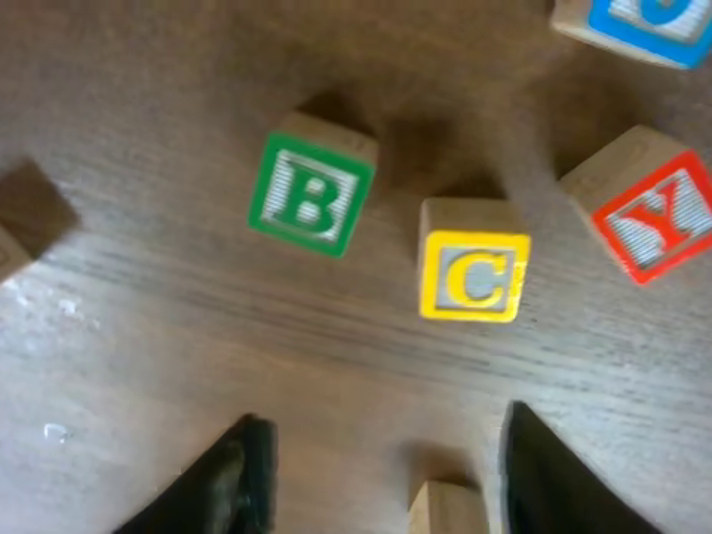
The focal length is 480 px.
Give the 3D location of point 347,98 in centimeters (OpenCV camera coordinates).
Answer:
(-0.3, -5.3, 15.3)

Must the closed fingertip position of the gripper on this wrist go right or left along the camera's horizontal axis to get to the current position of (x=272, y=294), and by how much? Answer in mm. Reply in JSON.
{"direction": "left", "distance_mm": 35}

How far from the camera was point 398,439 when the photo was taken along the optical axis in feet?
0.721

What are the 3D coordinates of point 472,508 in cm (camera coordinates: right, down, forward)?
(5.4, 11.2, 22.1)

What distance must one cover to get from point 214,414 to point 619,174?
0.623 feet

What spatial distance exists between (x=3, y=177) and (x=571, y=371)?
0.751ft

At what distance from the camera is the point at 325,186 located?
0.442ft

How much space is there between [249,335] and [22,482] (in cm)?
16.9

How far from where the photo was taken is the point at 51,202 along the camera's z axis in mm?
180

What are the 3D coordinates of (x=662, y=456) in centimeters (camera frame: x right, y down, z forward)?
(13.8, 8.5, 21.0)

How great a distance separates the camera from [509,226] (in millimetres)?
143

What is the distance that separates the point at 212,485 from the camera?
0.239ft

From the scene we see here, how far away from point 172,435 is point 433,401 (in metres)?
0.125

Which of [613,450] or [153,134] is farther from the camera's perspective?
[613,450]

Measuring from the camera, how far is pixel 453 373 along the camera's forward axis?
0.653 ft

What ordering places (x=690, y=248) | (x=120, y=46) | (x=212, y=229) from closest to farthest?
(x=690, y=248), (x=120, y=46), (x=212, y=229)

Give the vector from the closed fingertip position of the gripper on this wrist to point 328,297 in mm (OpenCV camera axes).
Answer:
(-13, -22, 93)

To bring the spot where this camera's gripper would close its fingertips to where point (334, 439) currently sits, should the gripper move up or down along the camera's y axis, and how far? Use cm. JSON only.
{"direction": "down", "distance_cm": 4.6}

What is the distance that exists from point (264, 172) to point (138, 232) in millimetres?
75

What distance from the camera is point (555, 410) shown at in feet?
0.668

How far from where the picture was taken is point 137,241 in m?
0.184

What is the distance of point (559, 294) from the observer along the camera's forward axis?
0.178m

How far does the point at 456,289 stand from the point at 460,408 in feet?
0.274

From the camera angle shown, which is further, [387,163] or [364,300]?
[364,300]

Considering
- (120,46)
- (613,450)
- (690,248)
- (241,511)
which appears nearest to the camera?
(241,511)

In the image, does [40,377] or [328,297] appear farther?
[40,377]

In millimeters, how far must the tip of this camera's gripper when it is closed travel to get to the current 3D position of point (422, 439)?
134
